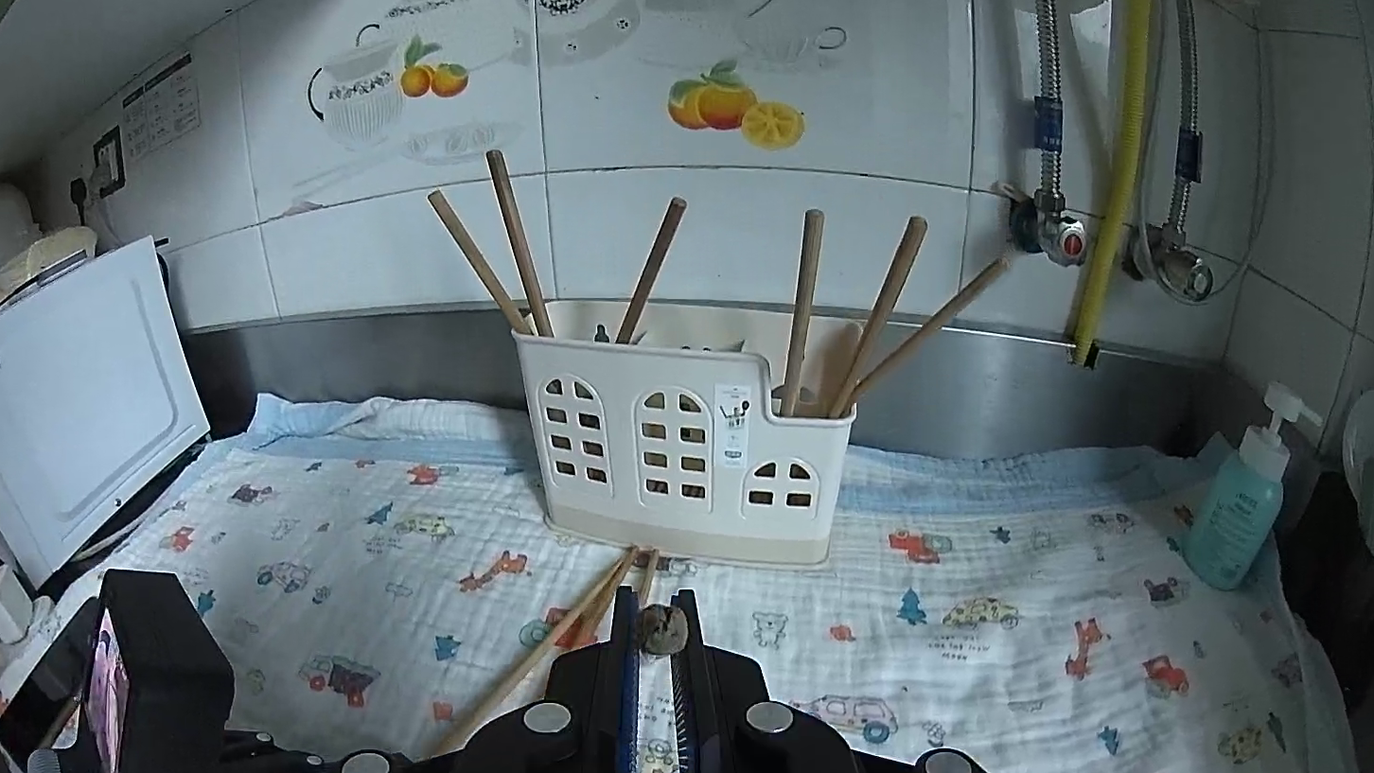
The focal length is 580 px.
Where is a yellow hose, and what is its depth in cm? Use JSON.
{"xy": [1108, 237], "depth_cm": 32.8}
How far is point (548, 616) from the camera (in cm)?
32.9
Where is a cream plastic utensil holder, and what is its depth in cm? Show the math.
Pixel: (660, 437)
Endpoints: (530, 419), (847, 443)
Apparent size = sqrt((847 - 530)^2 + (443 - 419)^2) = 318 px
True size ≈ 18.7 cm
Distance from the camera = focal length * true size / apparent size = 580 * 18.7 / 318 = 34.1 cm
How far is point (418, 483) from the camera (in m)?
0.448
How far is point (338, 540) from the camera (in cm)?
38.7
